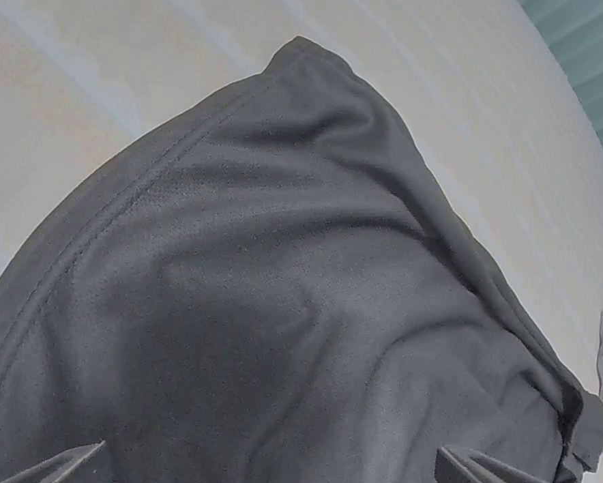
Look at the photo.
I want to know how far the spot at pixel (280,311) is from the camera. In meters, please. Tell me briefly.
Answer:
The range from the camera to the spot at pixel (280,311) is 0.145 meters.
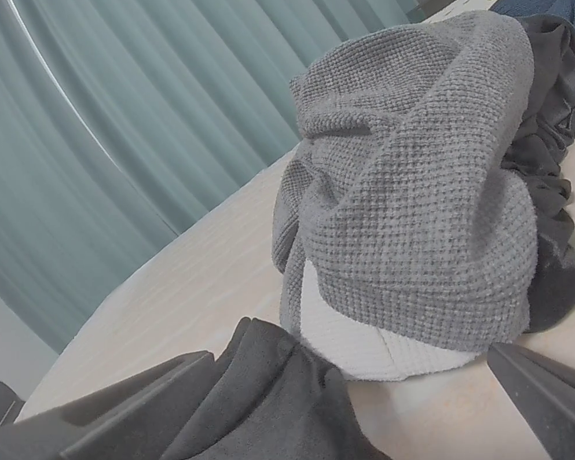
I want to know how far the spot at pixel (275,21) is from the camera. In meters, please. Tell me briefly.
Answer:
The range from the camera to the spot at pixel (275,21) is 1.122 meters.
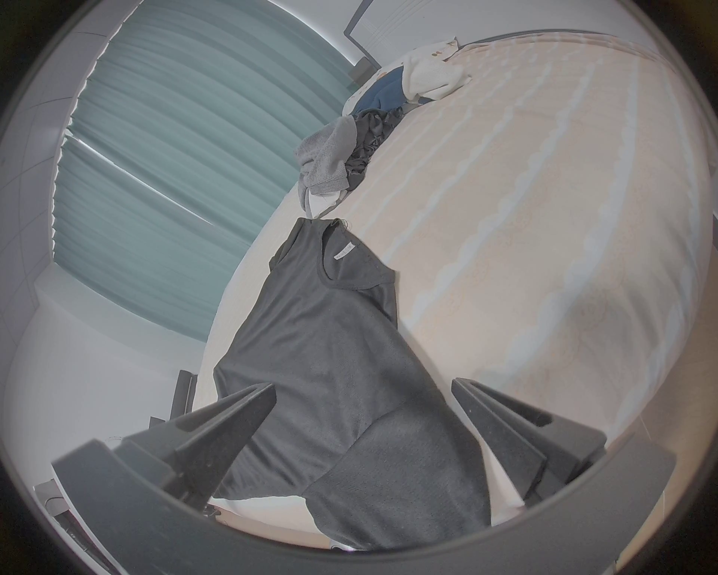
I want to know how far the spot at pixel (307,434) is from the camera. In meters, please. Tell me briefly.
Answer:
The range from the camera to the spot at pixel (307,434) is 0.166 meters.
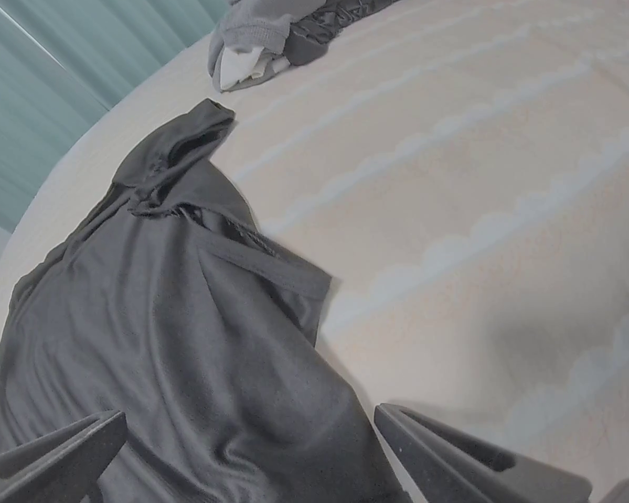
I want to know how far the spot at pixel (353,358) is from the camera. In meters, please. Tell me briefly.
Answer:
The range from the camera to the spot at pixel (353,358) is 0.117 meters.
